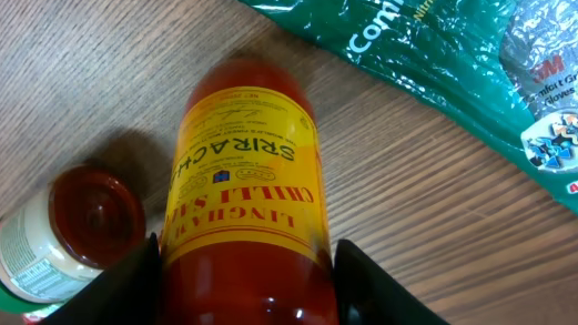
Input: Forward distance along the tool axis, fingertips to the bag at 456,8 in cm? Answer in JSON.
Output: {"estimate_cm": 8.4}
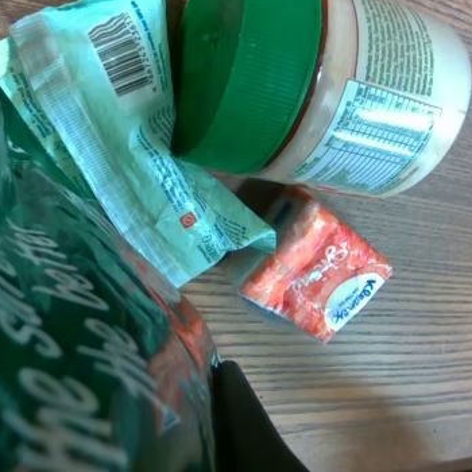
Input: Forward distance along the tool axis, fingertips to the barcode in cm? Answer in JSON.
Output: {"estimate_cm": 7.1}
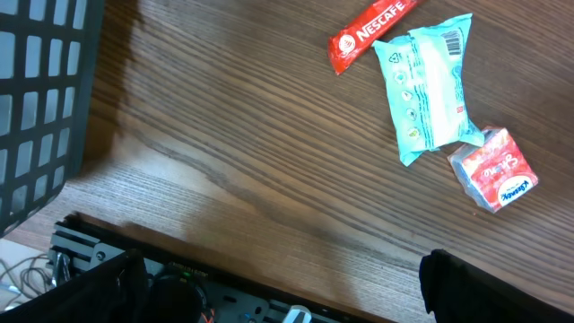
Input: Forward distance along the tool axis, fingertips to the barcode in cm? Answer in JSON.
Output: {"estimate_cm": 19.7}
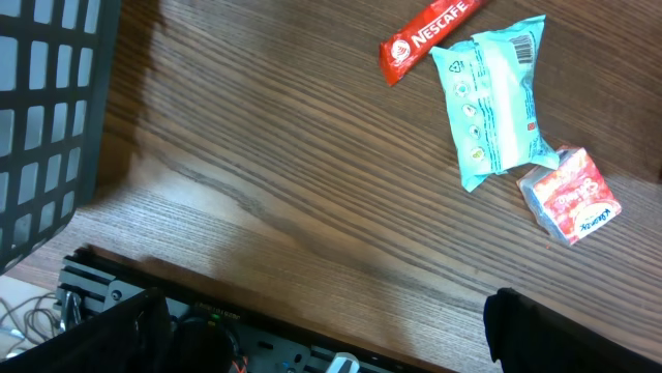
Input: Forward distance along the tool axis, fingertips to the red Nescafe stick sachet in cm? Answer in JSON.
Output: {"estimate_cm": 21.7}
